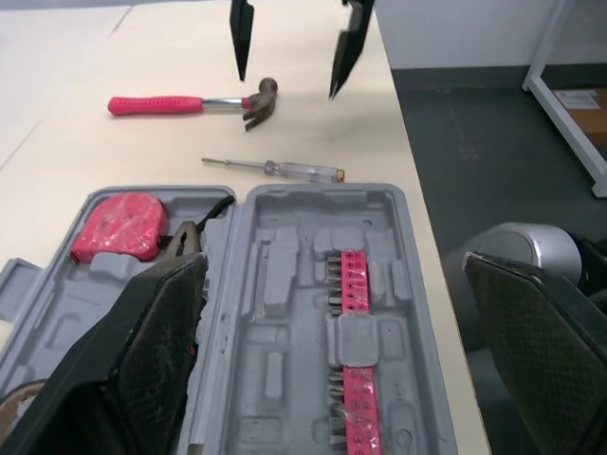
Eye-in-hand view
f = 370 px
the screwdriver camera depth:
32 centimeters
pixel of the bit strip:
(355, 287)
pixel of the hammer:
(193, 101)
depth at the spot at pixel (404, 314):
23 centimeters
